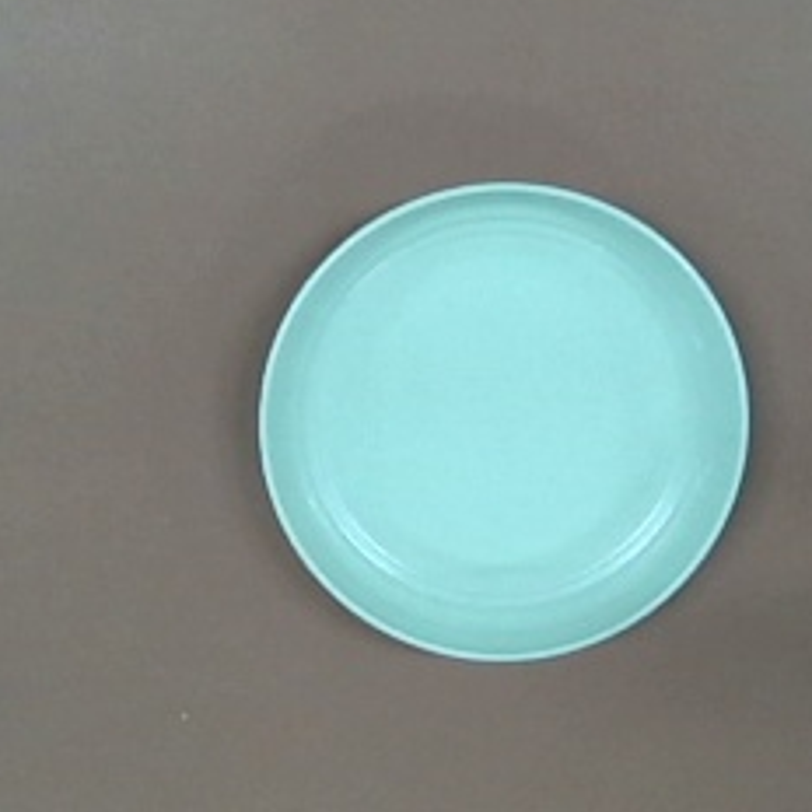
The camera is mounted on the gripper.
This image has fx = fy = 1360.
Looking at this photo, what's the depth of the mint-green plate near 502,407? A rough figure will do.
568mm.

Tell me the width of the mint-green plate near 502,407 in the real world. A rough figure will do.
199mm.

